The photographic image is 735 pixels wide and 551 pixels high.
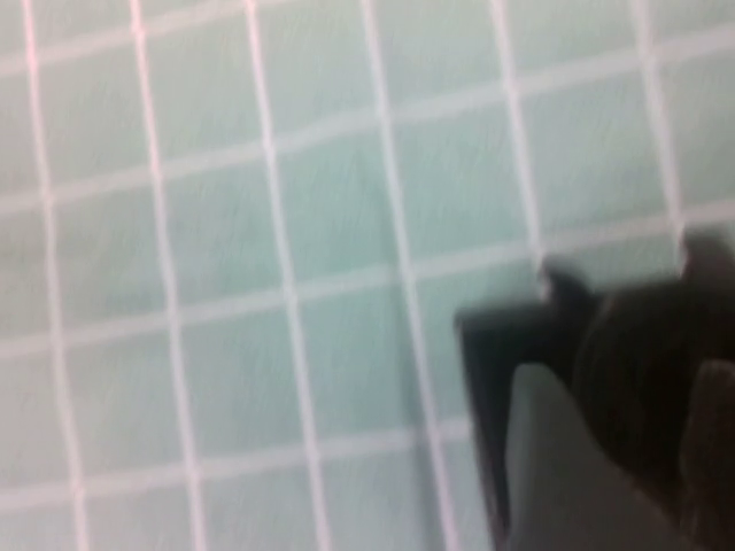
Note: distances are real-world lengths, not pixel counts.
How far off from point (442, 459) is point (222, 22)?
0.520ft

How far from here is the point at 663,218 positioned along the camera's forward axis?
20.3 centimetres

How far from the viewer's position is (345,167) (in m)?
0.220

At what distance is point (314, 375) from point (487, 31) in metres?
0.120

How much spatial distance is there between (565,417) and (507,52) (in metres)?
0.151

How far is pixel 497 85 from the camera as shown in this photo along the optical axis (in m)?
0.215

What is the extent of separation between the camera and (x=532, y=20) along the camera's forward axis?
0.703ft

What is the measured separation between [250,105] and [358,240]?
0.058 metres

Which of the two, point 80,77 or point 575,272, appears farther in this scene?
point 80,77

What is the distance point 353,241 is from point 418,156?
1.32 inches

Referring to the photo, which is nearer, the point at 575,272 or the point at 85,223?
the point at 575,272

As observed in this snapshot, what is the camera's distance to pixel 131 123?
0.768 ft

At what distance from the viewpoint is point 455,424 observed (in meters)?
0.208

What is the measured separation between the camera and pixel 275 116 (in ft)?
0.740

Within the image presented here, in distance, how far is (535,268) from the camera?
20.8 centimetres

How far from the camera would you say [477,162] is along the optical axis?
21.4 centimetres

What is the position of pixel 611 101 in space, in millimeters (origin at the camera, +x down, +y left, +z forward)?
(-54, -76, 208)

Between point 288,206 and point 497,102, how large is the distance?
73 mm

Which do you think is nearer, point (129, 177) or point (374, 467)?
point (374, 467)

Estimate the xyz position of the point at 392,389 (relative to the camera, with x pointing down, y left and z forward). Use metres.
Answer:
(0.033, -0.011, 0.212)

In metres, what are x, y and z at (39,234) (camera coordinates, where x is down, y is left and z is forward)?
(-0.016, 0.108, 0.236)
